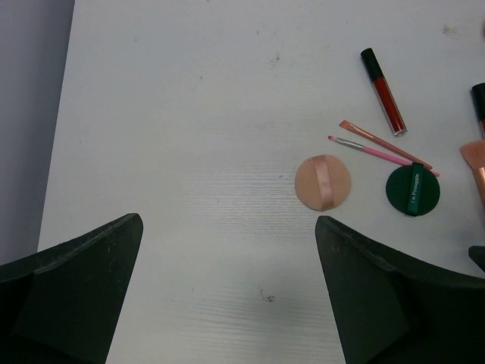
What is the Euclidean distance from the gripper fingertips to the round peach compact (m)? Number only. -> 0.185
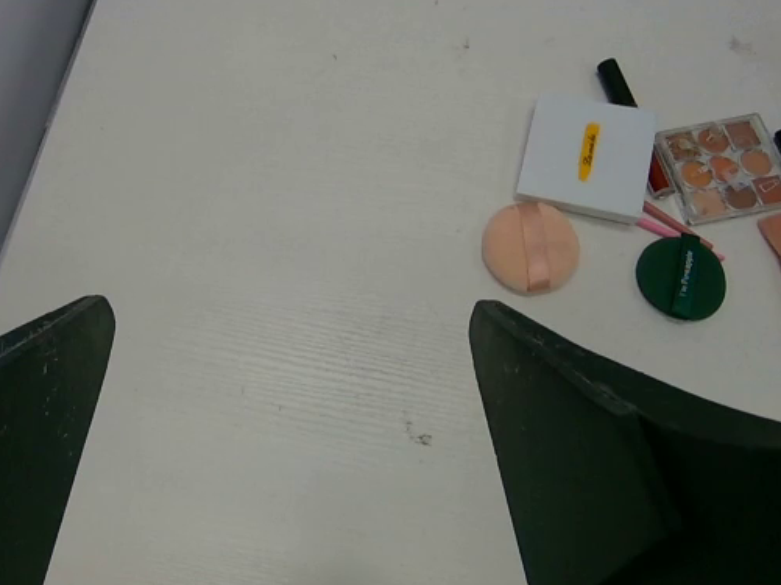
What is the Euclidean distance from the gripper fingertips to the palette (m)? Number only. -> 0.367
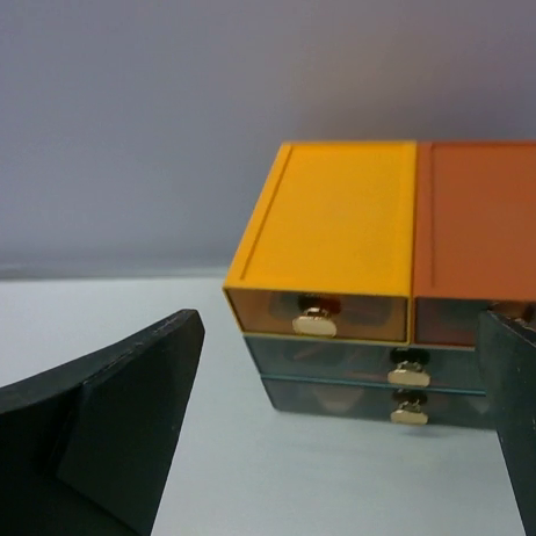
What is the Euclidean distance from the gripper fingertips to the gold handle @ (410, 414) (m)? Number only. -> 0.387
